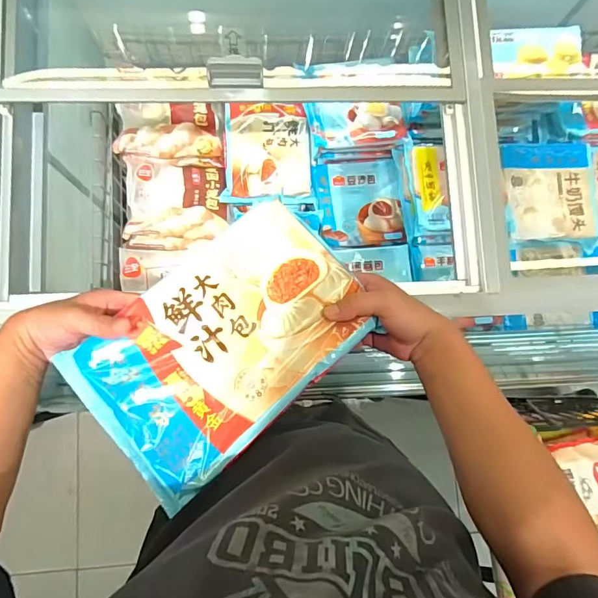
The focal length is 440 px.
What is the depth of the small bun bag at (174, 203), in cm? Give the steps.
Edges: (126, 204), (225, 204)
True span: about 22.5 cm
Span in pixels = 225 - 126 = 99 px
Depth = focal length * true span / span in pixels = 440 * 22.5 / 99 = 100.0 cm
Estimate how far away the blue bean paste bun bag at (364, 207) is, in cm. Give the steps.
Edges: (317, 202), (401, 202)
True span: about 19.8 cm
Span in pixels = 401 - 317 = 84 px
Depth = focal length * true span / span in pixels = 440 * 19.8 / 84 = 103.7 cm
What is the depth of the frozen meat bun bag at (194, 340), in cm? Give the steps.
Edges: (106, 434), (337, 258)
True span: about 29.5 cm
Span in pixels = sqrt((337 - 106)^2 + (434 - 258)^2) = 290 px
Depth = focal length * true span / span in pixels = 440 * 29.5 / 290 = 44.8 cm
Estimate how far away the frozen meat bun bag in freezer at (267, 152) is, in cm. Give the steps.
Edges: (258, 102), (258, 199)
True span: about 22.4 cm
Span in pixels = 199 - 102 = 97 px
Depth = focal length * true span / span in pixels = 440 * 22.4 / 97 = 101.6 cm
